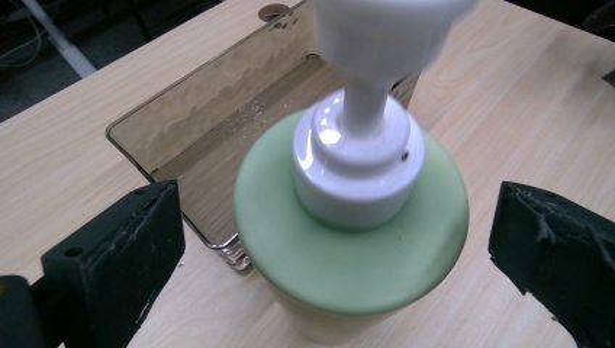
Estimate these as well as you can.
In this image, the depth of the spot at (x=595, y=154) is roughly 32.4 centimeters.
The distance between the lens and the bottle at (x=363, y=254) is 9.9 centimeters.
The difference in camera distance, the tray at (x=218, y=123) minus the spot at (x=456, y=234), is 25.2 centimeters.
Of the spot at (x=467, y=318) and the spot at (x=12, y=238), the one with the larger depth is the spot at (x=12, y=238).
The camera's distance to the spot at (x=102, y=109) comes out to 37.8 centimeters.
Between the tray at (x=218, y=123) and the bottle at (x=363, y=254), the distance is 29.5 centimeters.
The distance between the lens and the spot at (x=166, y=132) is 31.0 centimeters.
